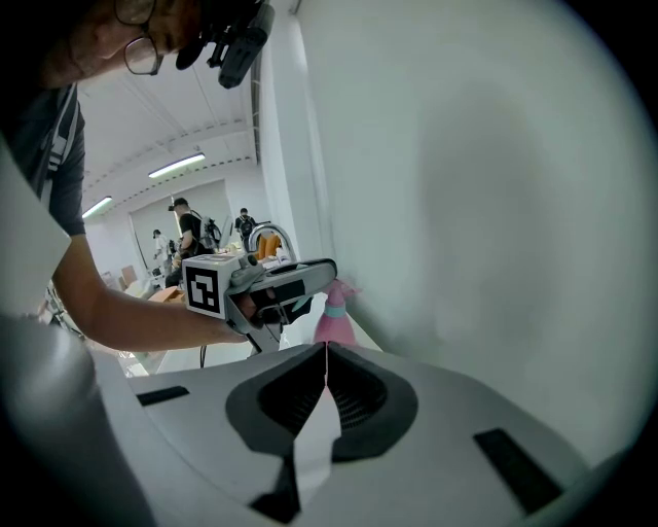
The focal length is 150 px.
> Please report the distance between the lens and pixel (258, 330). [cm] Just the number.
17.3
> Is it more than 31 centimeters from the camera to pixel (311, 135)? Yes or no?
yes
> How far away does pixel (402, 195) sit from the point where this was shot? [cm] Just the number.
32.9
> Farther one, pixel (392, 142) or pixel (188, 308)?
pixel (392, 142)
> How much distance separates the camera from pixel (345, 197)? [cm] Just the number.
56.8
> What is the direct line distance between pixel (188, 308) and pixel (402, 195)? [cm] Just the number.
45.2
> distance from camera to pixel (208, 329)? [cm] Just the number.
16.3
